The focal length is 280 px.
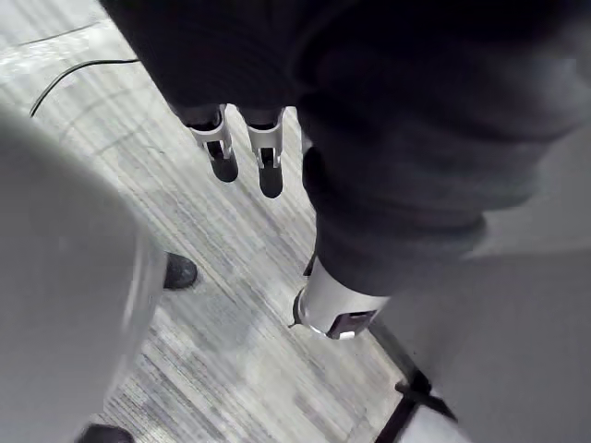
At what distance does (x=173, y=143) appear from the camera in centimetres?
60.5

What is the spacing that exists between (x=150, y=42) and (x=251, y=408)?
68.4 centimetres

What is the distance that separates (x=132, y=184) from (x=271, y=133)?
526mm

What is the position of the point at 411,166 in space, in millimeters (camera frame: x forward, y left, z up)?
(49, -19, 11)

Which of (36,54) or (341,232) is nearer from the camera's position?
(341,232)

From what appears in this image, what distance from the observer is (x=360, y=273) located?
7.5 centimetres

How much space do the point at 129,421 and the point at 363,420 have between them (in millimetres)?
521

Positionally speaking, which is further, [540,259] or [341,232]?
[540,259]

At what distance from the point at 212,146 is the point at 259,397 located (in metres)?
0.610

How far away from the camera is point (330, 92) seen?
0.049 meters

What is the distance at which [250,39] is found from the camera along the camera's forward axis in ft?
0.170

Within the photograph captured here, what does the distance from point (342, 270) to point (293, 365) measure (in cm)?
64.5

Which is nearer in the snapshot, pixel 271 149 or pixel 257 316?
pixel 271 149

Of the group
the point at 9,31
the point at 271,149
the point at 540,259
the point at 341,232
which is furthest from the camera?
the point at 9,31

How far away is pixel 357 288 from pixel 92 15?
31.87 inches

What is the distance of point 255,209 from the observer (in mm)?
660

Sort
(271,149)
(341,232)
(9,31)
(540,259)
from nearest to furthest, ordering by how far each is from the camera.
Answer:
(341,232), (271,149), (540,259), (9,31)

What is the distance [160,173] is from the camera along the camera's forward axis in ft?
1.919

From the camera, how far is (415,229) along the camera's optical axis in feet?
0.197

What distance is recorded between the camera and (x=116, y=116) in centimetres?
56.6

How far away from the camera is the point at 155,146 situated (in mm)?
589

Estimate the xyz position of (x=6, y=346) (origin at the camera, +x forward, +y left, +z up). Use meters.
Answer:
(0.133, 0.144, -0.055)

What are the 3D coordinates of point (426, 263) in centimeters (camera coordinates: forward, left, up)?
(6.6, -2.9, -0.7)
